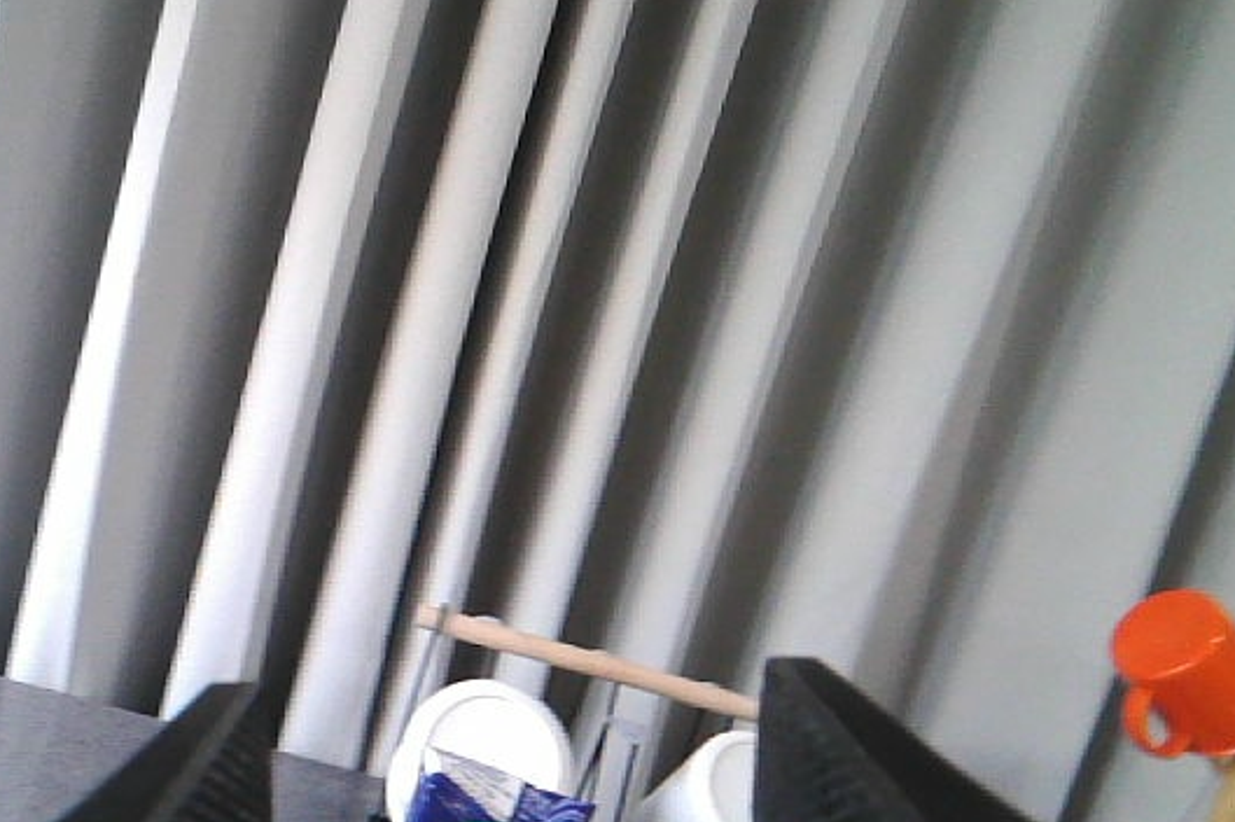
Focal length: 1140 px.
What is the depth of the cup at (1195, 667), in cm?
65.2
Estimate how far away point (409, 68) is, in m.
0.734
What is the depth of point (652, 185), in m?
0.740
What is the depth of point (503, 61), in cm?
71.9
